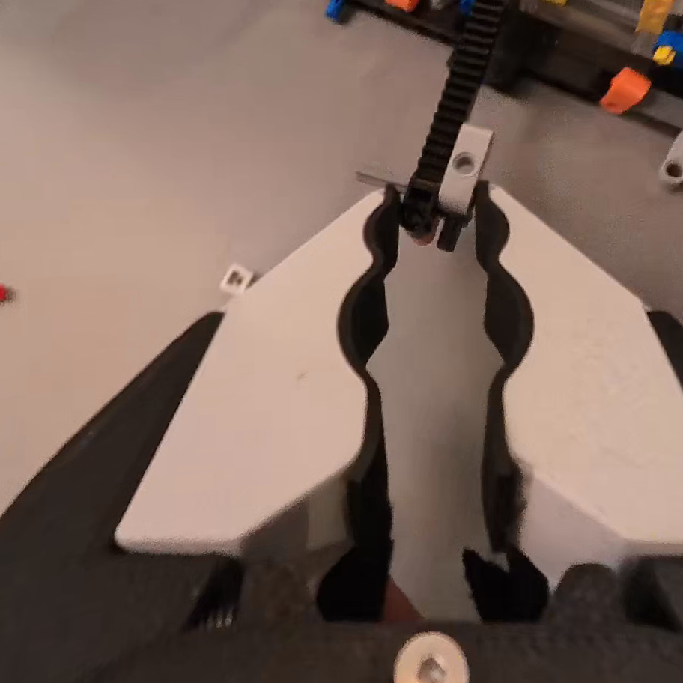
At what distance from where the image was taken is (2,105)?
22.7 centimetres

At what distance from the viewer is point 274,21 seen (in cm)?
20.1

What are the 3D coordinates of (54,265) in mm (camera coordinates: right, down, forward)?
(-90, -28, 211)

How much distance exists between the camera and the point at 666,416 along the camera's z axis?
7.3 cm

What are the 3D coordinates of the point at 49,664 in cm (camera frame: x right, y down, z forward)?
(-2.4, 2.7, 6.3)

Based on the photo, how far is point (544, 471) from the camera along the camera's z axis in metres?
0.069

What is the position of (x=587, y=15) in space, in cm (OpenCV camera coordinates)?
(7.7, -10.2, 16.5)

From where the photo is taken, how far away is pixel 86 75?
219mm

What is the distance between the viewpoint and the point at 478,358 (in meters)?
0.166

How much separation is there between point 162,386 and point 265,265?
10.6 cm

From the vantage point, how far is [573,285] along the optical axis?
3.72 inches

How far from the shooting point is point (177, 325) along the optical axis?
19.5 cm

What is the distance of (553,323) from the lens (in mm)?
88
